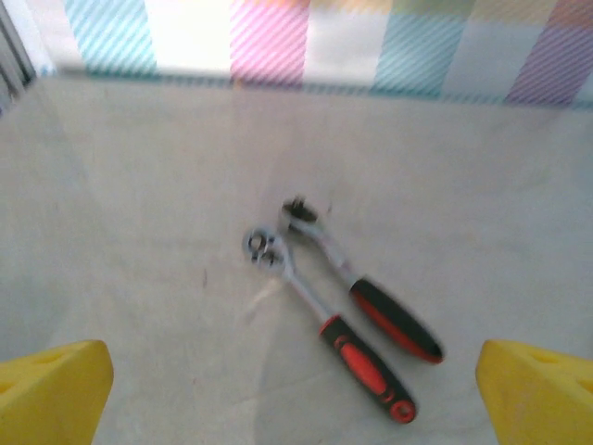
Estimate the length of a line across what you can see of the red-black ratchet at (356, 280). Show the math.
Real size ≈ 14.5 cm
Endpoints: (284, 204), (433, 362)
Size in the image = √((433 − 284)² + (362 − 204)²) = 217 px
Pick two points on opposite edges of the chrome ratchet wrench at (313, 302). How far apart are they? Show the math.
Real size ≈ 15.0 cm
Endpoints: (249, 230), (414, 415)
Size in the image = √((414 − 249)² + (415 − 230)²) = 248 px
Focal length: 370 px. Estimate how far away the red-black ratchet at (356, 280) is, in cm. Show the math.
Depth = focal length × real size / size in the image = 370 × 14.5 / 217 = 24.7 cm
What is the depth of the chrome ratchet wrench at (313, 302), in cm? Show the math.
Depth = focal length × real size / size in the image = 370 × 15.0 / 248 = 22.4 cm
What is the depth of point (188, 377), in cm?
20.4
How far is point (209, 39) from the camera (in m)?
0.408
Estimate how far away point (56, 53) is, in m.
0.418
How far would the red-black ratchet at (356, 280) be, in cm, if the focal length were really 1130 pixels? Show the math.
Depth = focal length × real size / size in the image = 1130 × 14.5 / 217 = 75.5 cm
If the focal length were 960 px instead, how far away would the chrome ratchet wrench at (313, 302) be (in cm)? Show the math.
Depth = focal length × real size / size in the image = 960 × 15.0 / 248 = 58.1 cm
